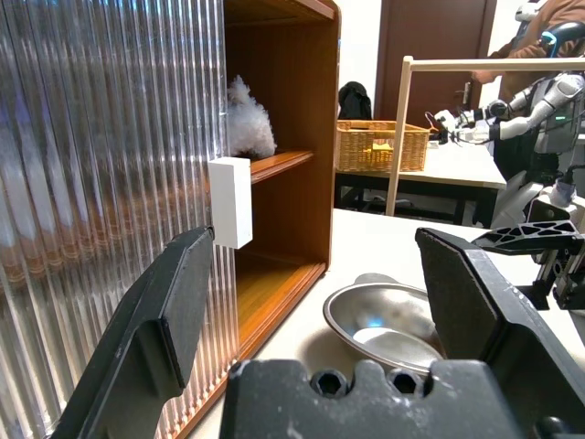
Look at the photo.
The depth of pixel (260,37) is 0.450 m.
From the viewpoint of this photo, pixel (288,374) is 0.063 m away.
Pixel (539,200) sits 0.348 m from the camera.
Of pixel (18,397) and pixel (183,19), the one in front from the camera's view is pixel (18,397).
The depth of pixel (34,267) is 0.149 m.
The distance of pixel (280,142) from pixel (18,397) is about 0.391 m.
